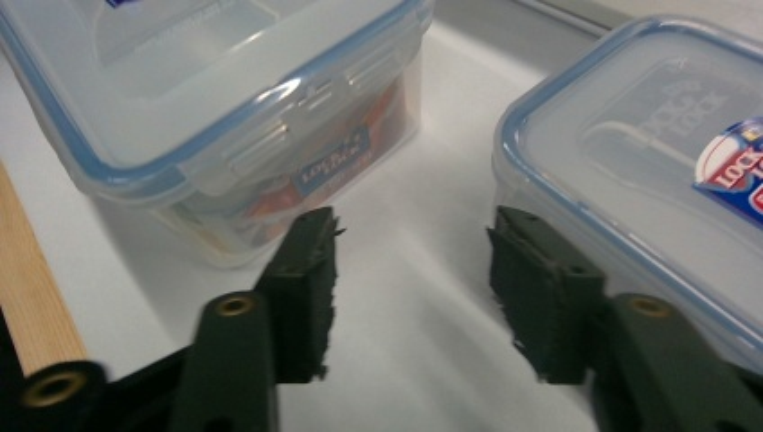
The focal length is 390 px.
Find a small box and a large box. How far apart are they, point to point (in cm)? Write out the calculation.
Small box: pixel (630, 170), depth ≈ 10.4 cm
Large box: pixel (224, 116), depth ≈ 10.8 cm
Gap across the image ≈ 11.1 cm
Depth gap = 10.8 − 10.4 = 0.4 cm
Distance = √(gap across the image² + depth gap²) = √(11.1² + 0.4²) = 11.1 cm
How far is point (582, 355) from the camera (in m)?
0.071
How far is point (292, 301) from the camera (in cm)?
7.4
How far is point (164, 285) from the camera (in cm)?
15.8
